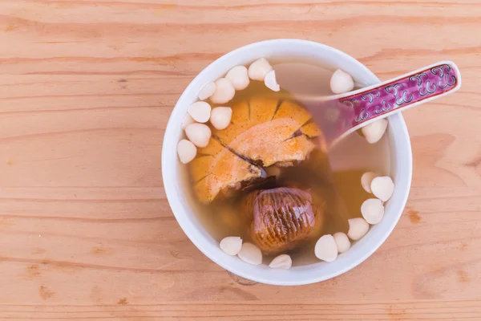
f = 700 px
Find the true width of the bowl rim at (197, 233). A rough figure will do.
Probably around 12cm.

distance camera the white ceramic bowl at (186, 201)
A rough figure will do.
It's 36cm away.

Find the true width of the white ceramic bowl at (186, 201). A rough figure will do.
It's about 12cm across.

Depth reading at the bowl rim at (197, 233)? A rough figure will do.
34cm, roughly.

